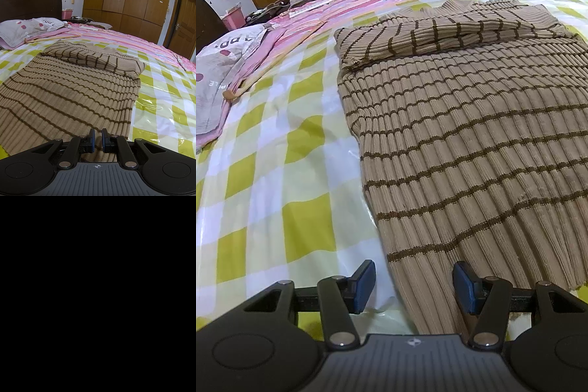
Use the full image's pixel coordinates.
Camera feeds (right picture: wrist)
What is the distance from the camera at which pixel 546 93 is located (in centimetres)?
17.8

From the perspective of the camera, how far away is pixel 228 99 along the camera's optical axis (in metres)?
0.387

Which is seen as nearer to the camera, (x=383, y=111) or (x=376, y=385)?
(x=376, y=385)

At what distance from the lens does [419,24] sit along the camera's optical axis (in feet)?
0.966

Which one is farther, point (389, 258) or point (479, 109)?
point (479, 109)

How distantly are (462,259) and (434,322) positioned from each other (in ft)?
0.148

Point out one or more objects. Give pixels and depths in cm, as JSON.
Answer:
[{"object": "tan striped sweater", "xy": [493, 152], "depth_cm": 17.5}, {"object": "bed", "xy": [257, 185], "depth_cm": 25.7}]

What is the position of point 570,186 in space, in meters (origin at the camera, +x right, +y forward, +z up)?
(0.133, 0.149, 0.009)

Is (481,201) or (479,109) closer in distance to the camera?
(481,201)

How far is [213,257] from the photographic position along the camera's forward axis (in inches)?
8.84

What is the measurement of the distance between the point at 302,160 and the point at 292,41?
57.0cm

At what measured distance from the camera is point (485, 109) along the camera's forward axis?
18.7 centimetres

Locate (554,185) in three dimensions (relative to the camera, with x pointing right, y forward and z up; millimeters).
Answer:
(120, 154, 9)

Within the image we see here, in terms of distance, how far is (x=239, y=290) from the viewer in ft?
0.638

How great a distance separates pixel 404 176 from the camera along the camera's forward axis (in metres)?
0.191

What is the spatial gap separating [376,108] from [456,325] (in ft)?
0.700

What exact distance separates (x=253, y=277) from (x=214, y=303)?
0.234ft

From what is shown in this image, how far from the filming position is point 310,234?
0.201m
